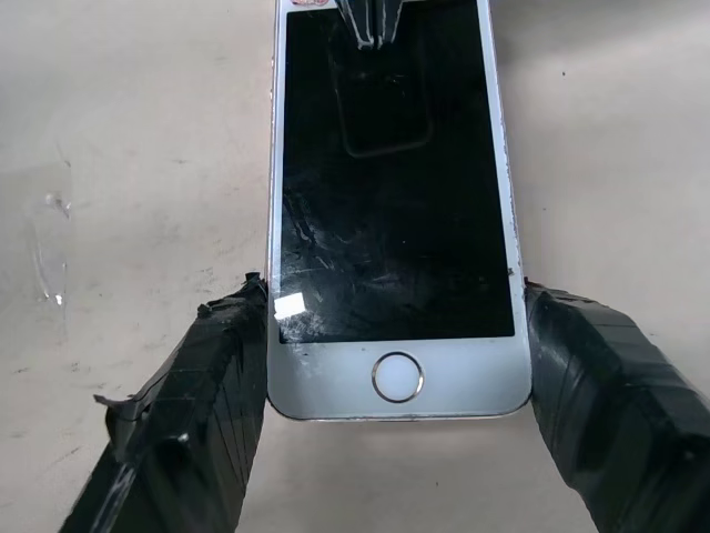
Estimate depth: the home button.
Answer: Approximately 4 inches.
